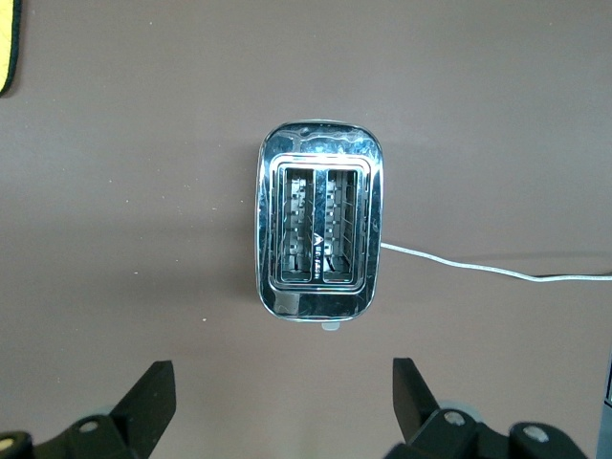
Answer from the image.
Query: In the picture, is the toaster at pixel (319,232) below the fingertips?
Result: No.
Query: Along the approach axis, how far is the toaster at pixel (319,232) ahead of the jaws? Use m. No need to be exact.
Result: Ignoring sideways offset, the toaster at pixel (319,232) is ahead of the fingertips along the gripper's axis by 0.29 metres.
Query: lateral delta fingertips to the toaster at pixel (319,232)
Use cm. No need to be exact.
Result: Lining my fingers up with the toaster at pixel (319,232) takes a sideways move of 3 centimetres right.
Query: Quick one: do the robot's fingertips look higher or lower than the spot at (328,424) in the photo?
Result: The robot's fingertips are higher in the photo.
